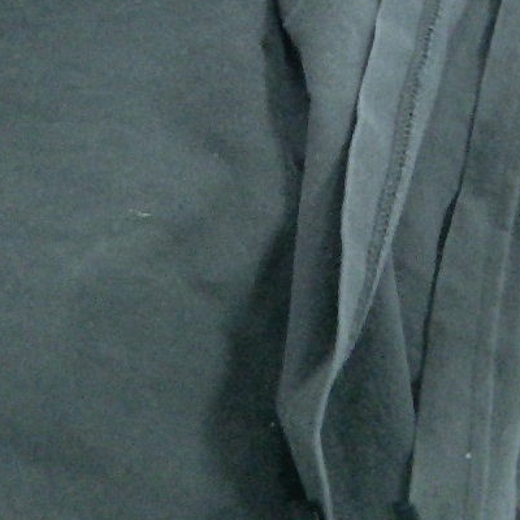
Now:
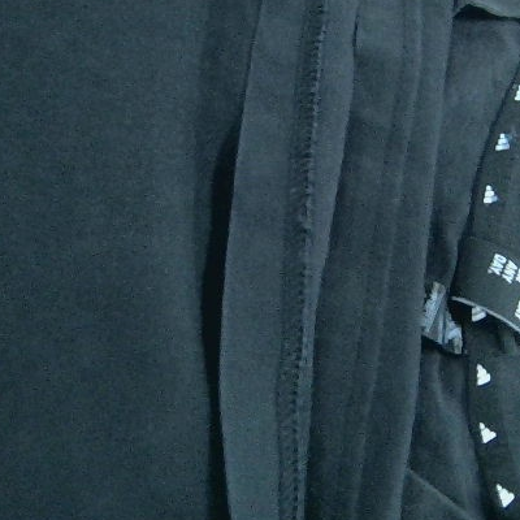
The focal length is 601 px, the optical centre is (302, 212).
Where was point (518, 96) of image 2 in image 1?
out of view
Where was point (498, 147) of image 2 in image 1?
out of view
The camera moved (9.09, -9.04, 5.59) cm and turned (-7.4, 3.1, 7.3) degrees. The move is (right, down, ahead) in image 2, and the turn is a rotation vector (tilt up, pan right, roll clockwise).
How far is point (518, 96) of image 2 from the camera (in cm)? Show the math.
Same point in image 1: out of view, so can't triangulate
Estimated depth ≈ 21.2 cm
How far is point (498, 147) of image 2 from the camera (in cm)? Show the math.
Same point in image 1: out of view, so can't triangulate
Estimated depth ≈ 20.7 cm
